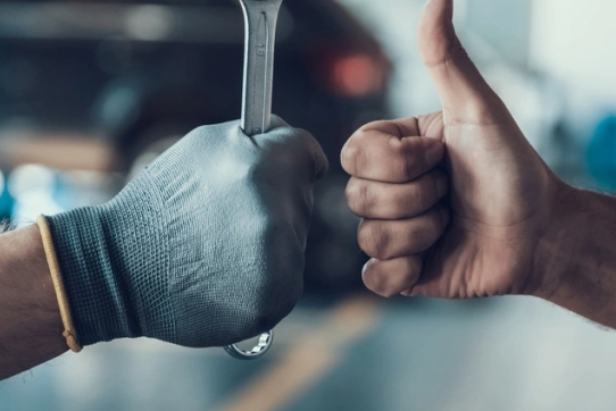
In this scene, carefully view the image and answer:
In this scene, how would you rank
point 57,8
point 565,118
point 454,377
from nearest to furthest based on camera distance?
1. point 454,377
2. point 57,8
3. point 565,118

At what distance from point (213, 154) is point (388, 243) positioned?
0.85 ft

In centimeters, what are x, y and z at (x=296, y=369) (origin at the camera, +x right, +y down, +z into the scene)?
(-5, 70, 517)

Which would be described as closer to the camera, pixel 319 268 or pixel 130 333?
pixel 130 333

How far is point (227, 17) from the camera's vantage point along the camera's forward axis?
6.29 metres

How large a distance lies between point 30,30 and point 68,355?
6.68 feet

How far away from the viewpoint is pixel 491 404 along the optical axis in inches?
184

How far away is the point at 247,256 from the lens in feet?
3.75

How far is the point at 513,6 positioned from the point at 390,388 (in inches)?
452

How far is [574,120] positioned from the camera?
1499 cm

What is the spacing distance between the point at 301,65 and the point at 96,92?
3.72 feet

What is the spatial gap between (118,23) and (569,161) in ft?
29.2

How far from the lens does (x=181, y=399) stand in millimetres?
4680

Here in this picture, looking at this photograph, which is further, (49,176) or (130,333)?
(49,176)

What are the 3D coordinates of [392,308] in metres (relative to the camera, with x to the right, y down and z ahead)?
(0.46, 0.56, 6.56)

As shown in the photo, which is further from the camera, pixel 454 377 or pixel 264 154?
pixel 454 377

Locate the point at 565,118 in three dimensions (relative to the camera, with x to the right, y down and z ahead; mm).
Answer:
(3118, -1053, 14694)

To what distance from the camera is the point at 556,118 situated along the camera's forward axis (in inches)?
554

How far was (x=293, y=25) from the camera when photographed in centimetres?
611

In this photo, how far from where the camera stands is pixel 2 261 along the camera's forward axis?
1.17 meters

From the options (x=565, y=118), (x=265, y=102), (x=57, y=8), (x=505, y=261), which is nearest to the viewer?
(x=265, y=102)

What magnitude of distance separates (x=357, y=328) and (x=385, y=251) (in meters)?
4.73

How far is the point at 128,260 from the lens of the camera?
1.17 m
